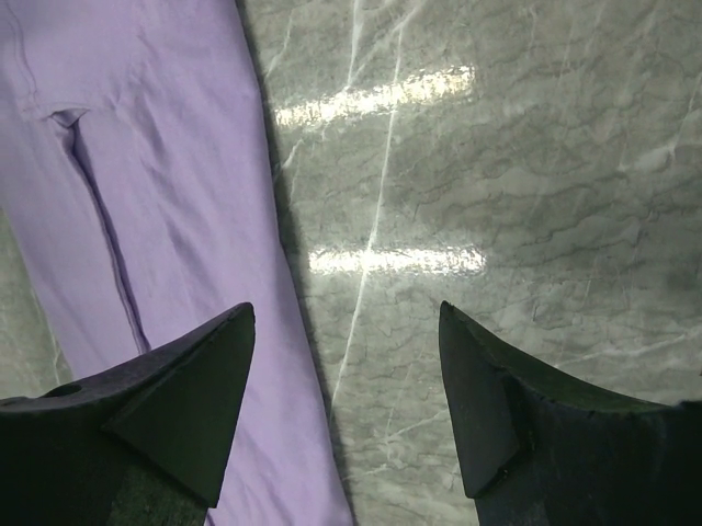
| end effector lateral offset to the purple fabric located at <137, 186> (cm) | left: 12.8 |
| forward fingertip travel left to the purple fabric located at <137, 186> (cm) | 11.5 |
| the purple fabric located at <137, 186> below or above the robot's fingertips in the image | above |
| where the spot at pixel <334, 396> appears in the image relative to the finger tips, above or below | below |
